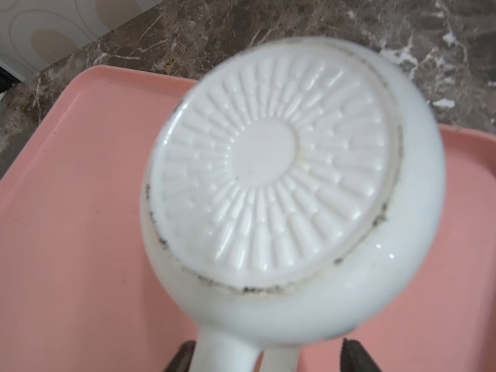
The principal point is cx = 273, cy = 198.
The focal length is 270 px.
Prompt: Suppose the fingertips of the gripper sit at the origin. Along the camera axes, x right, y up, z backward, where is the white mug, in m?
Response: (0.007, 0.054, 0.022)

